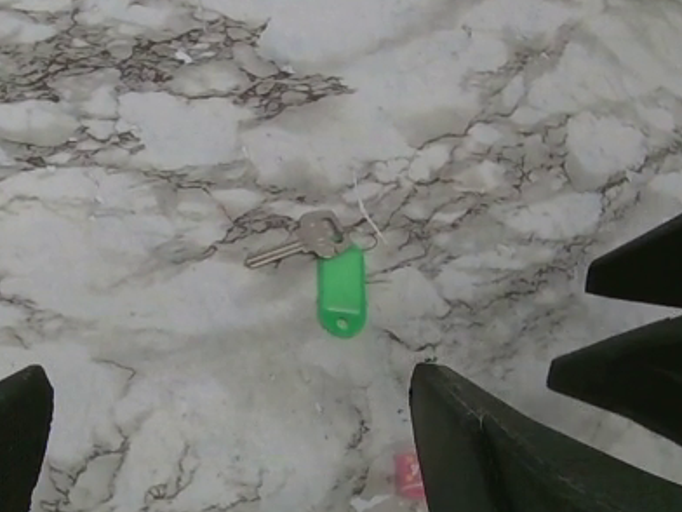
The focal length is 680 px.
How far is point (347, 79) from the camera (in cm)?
36.1
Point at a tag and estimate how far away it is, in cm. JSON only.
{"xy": [340, 274], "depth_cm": 31.3}
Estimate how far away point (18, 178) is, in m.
0.28
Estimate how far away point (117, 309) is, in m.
0.28
